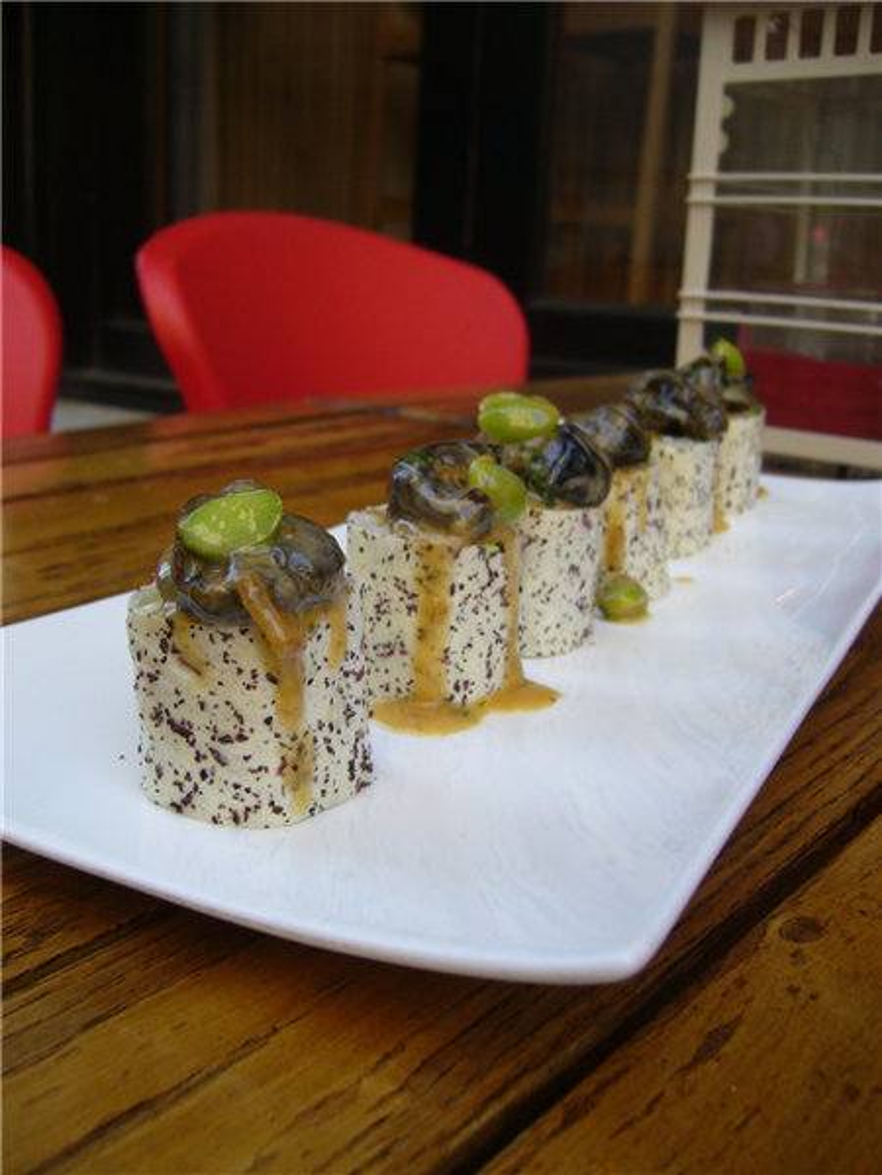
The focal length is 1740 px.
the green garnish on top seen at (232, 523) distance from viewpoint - 241 millimetres.
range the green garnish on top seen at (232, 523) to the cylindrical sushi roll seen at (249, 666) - 20 millimetres.
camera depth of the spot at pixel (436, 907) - 218 millimetres.
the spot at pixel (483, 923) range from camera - 215 millimetres.
